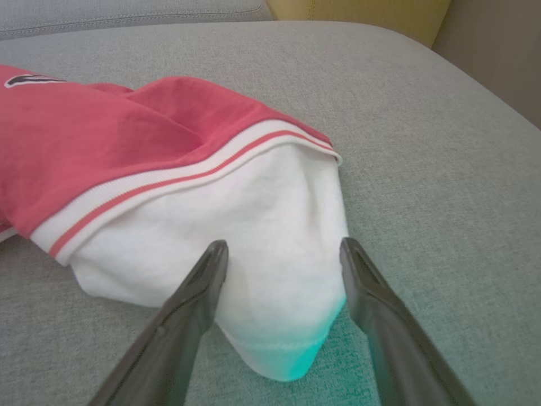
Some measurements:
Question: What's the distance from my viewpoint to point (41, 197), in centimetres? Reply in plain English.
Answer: From the lens, point (41, 197) is about 11.3 centimetres away.

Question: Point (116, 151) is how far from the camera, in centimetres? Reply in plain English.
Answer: The distance between the lens and point (116, 151) is 12.9 centimetres.

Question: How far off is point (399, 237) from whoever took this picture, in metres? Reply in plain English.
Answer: From the viewpoint of this photo, point (399, 237) is 0.150 metres away.

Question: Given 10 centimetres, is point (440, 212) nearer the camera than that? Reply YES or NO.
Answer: NO

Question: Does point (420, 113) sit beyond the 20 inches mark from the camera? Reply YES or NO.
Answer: NO

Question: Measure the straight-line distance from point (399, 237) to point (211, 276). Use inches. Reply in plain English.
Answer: The distance separating point (399, 237) and point (211, 276) is roughly 4.3 inches.

